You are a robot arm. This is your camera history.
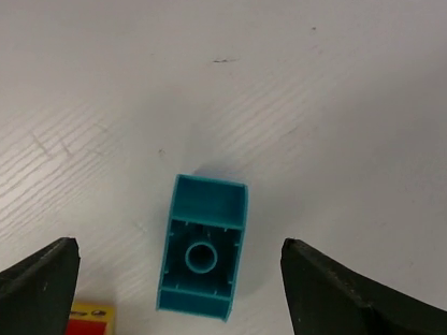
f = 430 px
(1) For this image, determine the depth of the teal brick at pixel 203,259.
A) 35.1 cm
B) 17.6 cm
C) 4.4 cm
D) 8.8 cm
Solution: B
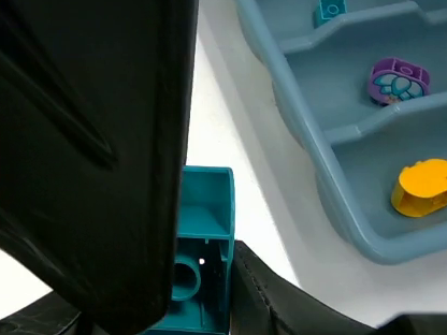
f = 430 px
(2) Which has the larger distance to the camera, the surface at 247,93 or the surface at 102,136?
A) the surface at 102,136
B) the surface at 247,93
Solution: B
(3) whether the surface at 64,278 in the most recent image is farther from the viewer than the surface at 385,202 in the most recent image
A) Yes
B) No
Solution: B
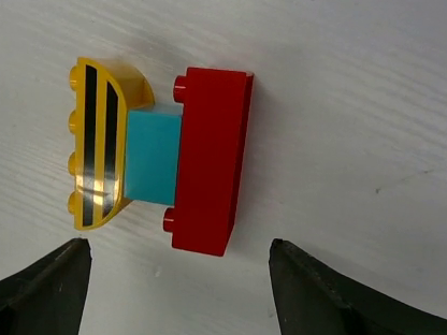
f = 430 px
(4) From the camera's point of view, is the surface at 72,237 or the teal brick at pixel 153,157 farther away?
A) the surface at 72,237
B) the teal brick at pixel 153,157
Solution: A
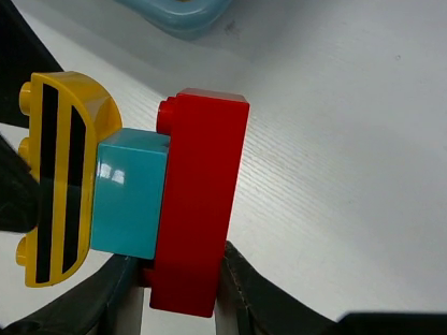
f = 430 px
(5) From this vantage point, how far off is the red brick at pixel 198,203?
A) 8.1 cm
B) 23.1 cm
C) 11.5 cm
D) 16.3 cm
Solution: C
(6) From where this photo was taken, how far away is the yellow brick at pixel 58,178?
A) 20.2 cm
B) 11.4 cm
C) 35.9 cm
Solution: B
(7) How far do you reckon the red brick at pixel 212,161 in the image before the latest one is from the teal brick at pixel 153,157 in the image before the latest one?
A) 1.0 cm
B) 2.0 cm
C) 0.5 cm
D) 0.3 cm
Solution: B
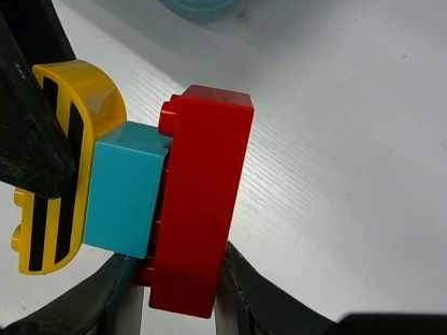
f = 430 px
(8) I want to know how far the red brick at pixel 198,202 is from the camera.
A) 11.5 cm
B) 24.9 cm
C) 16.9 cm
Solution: A
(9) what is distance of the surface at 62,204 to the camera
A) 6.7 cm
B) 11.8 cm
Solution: B
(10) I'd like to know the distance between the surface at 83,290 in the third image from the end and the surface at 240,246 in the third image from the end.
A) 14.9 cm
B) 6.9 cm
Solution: B
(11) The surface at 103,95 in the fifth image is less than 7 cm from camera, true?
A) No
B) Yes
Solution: A
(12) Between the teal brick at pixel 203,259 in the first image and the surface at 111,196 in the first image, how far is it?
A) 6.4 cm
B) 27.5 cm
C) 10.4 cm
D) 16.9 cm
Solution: A
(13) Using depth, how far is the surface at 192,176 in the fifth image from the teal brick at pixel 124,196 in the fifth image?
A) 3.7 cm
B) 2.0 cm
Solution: B
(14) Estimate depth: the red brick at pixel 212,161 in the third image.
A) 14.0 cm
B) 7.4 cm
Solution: A
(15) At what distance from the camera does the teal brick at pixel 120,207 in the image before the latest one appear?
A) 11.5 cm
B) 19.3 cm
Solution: A
